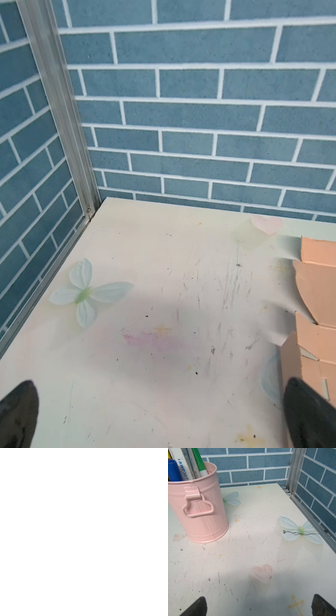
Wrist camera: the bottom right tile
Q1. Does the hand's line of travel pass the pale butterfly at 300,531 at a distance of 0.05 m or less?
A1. No

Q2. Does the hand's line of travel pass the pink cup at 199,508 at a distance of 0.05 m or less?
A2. No

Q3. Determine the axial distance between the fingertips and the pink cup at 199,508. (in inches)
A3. Approx. 4.6 in

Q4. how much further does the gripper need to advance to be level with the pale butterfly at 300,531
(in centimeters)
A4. Approx. 17.9 cm

